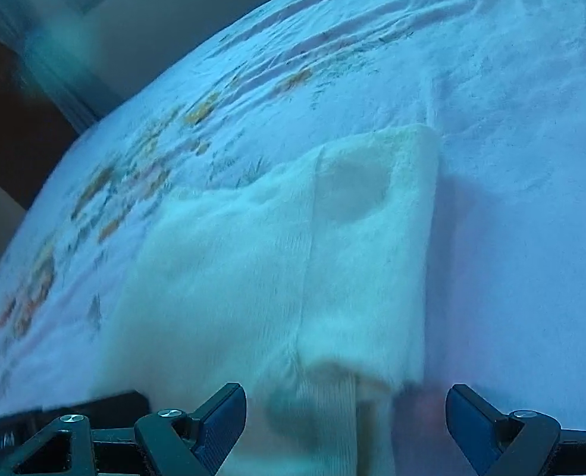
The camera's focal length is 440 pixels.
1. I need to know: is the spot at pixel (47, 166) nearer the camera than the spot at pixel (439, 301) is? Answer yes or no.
No.
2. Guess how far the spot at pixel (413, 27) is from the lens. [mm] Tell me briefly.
Maybe 390 mm.
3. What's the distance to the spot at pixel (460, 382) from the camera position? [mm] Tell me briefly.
About 154 mm from the camera.
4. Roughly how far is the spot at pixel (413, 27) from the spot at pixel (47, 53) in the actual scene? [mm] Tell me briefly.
1969 mm
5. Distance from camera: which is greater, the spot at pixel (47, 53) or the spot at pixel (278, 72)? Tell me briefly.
The spot at pixel (47, 53) is the farther one.
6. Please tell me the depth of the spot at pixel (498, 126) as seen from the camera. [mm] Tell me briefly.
Around 235 mm.
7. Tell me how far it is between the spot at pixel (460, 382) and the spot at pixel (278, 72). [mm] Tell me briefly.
I'd say 449 mm.
